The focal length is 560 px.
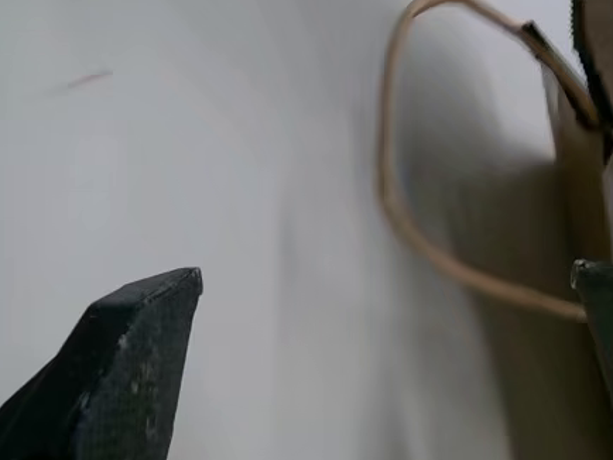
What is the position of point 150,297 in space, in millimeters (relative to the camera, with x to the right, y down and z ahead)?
(-22, 10, 80)

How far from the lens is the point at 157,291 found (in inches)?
3.26

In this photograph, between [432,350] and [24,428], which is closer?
[24,428]

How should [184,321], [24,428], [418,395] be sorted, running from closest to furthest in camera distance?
[24,428]
[184,321]
[418,395]

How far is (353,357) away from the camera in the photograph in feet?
0.574

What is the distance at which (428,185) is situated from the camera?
0.740 feet

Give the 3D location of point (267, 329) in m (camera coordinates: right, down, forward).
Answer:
(-0.011, 0.029, 0.163)

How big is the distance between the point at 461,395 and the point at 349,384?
45mm

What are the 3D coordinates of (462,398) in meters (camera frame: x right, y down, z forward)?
(0.053, 0.058, 0.187)

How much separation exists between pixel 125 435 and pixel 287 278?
10.6cm

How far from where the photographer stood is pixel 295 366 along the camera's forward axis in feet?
0.534

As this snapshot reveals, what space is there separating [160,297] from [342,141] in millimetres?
145

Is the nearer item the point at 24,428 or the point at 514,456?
the point at 24,428

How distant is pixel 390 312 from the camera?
190 mm

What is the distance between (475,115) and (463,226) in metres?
0.073

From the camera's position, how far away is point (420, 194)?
0.220 metres

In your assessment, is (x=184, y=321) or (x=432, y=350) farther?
(x=432, y=350)

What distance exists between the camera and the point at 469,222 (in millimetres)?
227

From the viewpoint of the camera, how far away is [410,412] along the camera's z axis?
0.177 m

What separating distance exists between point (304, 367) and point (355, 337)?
0.022 meters

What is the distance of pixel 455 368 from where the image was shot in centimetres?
19.1

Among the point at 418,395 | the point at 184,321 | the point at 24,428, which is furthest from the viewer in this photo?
the point at 418,395

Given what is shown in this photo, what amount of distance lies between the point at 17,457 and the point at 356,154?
17.5 centimetres
